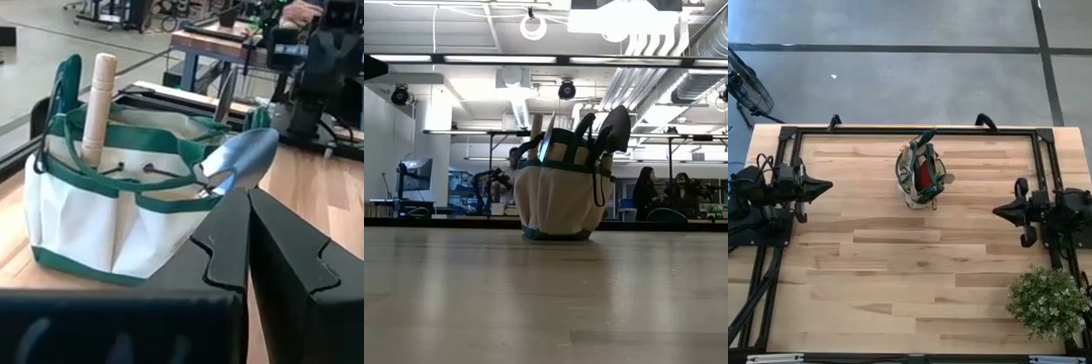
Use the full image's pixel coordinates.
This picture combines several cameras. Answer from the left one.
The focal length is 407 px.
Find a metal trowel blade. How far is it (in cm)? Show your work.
Pixel: (239, 159)
Endpoints: (196, 175), (275, 151)
Apparent size = sqrt((275 - 196)**2 + (175 - 151)**2) = 83 px
True size ~ 7.6 cm
Depth = focal length * true size / apparent size = 407 * 7.6 / 83 = 37.3 cm
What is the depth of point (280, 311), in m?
0.073
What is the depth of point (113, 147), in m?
0.368
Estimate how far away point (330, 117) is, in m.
0.854
